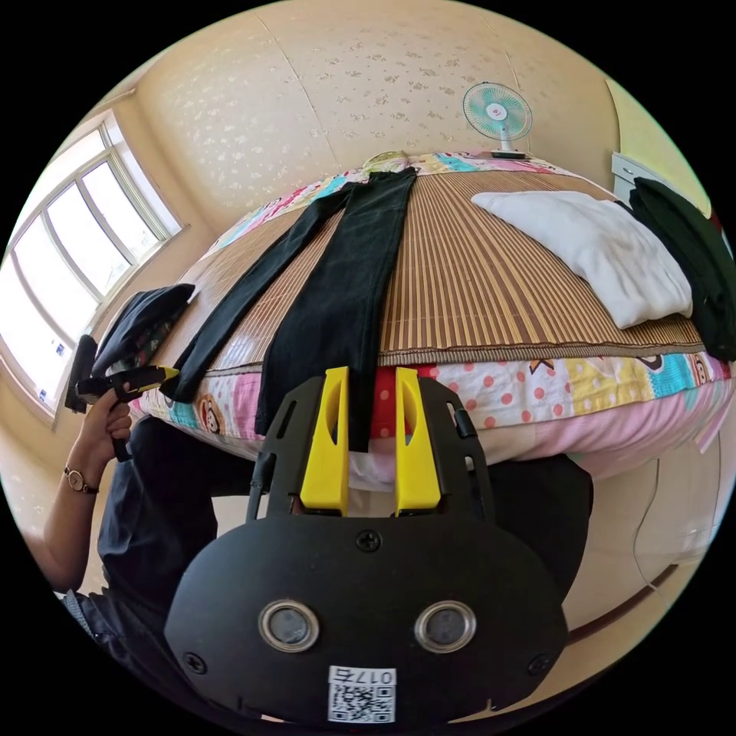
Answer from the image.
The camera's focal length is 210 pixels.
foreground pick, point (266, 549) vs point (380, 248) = point (266, 549)
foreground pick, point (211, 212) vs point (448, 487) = point (448, 487)
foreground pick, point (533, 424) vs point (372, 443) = point (533, 424)
